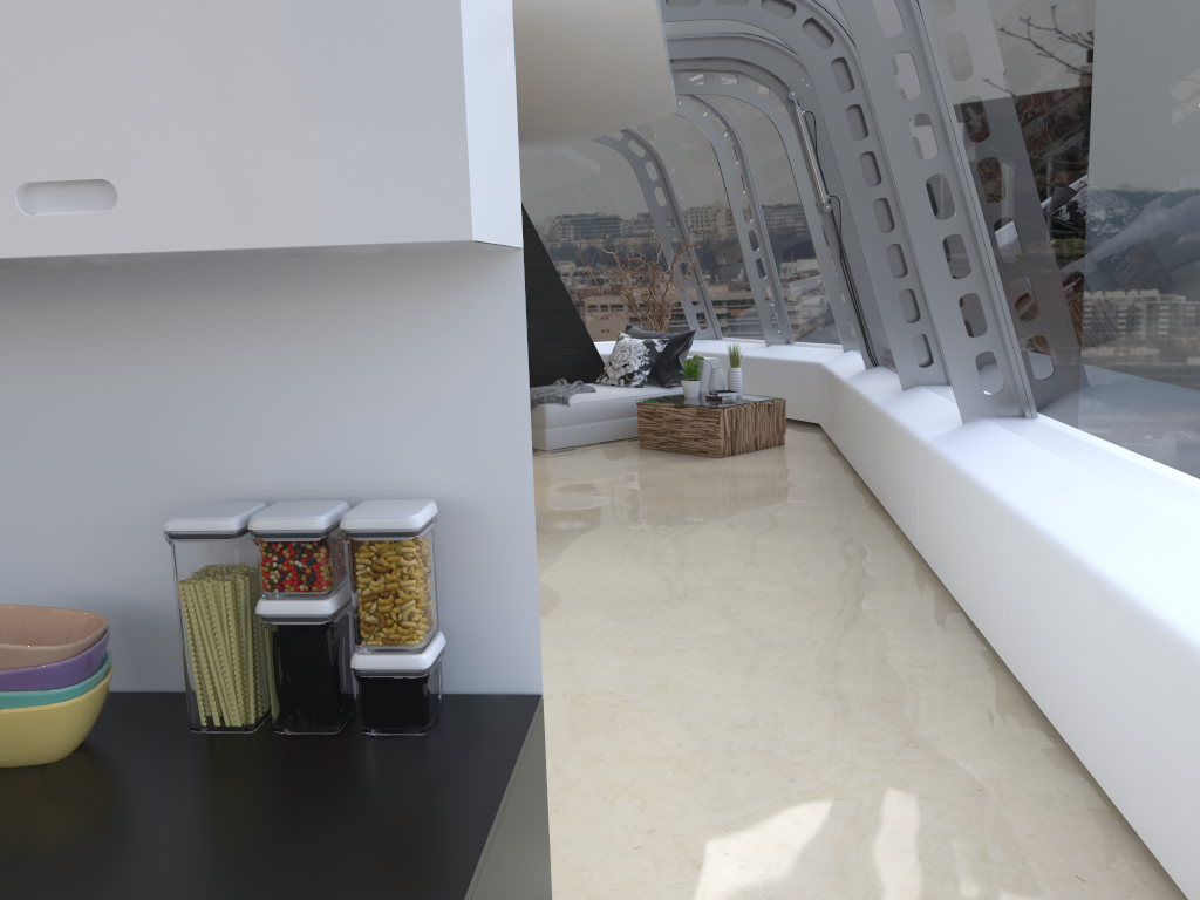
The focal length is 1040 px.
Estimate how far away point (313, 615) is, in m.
1.425
